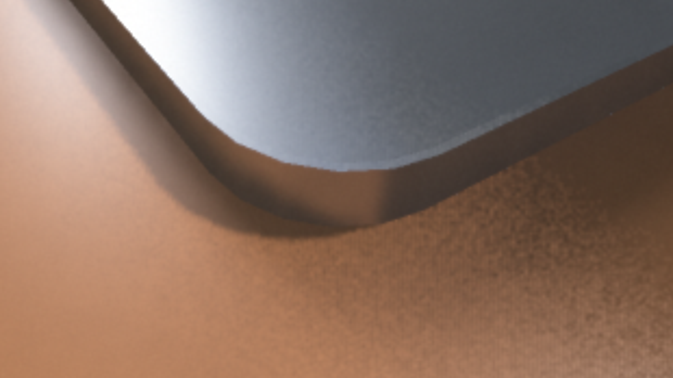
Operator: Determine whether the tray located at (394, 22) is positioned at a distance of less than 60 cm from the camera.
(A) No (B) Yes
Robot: (B) Yes
